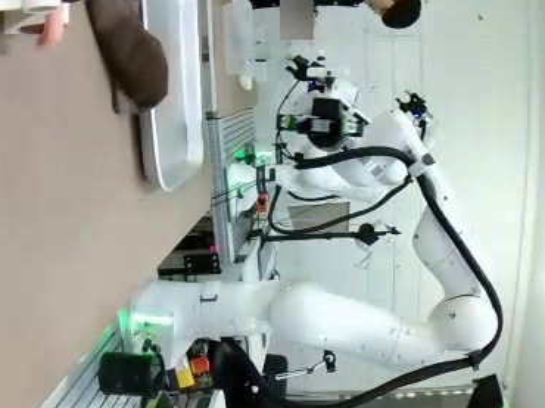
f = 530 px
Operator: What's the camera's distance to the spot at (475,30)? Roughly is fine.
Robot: approx. 351 cm
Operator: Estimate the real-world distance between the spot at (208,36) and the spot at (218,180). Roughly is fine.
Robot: approx. 57 cm
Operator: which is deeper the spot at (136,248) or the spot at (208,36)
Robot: the spot at (208,36)
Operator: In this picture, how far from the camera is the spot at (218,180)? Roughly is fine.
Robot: approx. 214 cm
